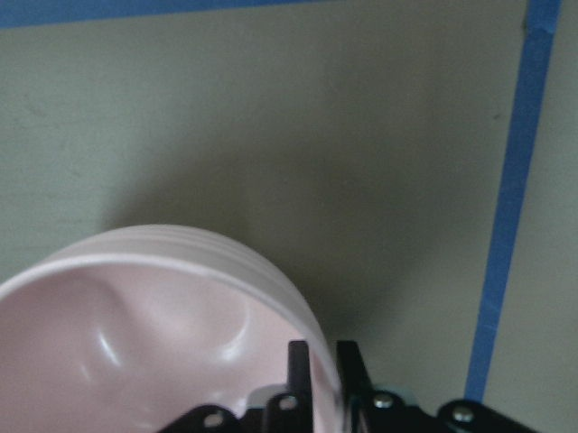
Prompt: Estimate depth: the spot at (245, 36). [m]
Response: 0.13 metres

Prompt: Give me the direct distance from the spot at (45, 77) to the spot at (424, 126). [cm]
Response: 13 centimetres

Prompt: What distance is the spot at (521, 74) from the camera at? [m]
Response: 0.14 metres

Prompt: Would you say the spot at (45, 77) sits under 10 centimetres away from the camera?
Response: No

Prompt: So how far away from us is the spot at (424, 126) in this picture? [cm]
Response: 15 centimetres

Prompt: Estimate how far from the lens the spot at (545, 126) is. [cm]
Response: 15 centimetres

